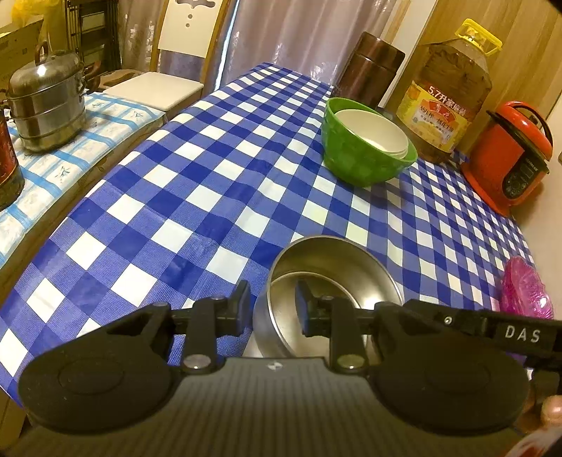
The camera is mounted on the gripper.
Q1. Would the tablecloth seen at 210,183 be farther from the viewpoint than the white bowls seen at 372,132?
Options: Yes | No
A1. No

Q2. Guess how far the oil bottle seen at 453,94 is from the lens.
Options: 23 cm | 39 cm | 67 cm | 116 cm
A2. 39 cm

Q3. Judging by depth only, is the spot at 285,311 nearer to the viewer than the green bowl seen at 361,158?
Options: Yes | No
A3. Yes

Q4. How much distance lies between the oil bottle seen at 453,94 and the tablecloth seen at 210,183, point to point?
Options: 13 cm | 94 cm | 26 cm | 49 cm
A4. 49 cm

